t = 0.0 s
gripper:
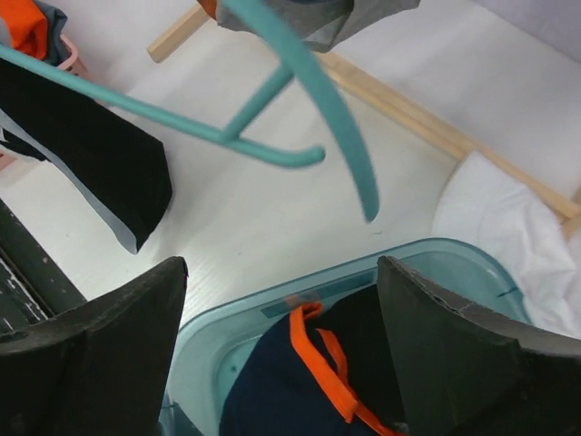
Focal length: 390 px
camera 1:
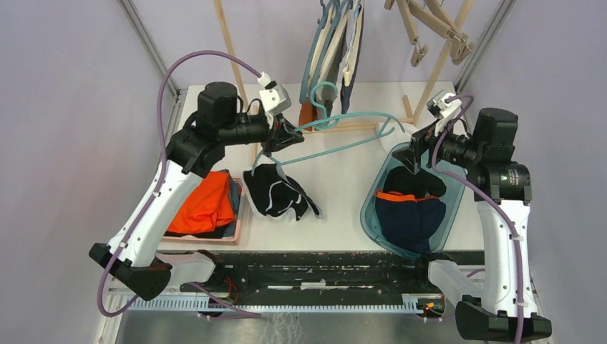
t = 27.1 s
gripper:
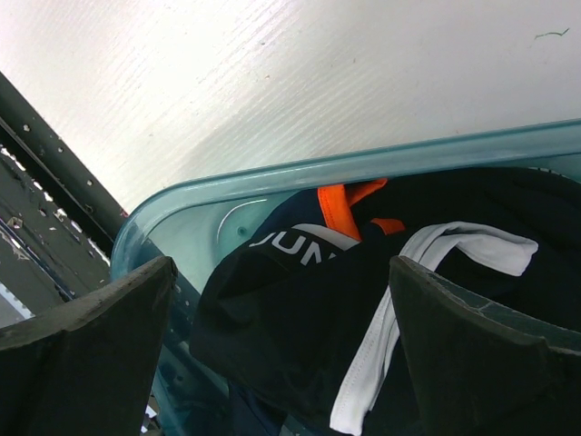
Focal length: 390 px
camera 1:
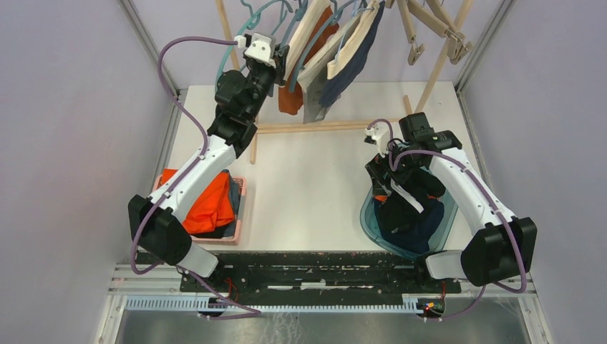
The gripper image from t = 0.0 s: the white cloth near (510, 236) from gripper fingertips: 16 inches
